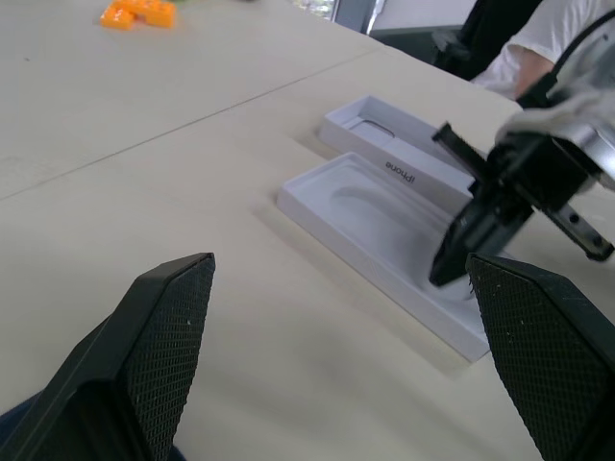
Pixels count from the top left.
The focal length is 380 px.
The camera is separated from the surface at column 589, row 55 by 234 mm.
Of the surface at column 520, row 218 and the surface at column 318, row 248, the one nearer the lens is the surface at column 520, row 218.
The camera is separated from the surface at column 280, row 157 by 325 mm.
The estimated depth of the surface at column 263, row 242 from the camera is 252 mm.
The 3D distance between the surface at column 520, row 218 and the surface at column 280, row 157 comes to 189 mm.
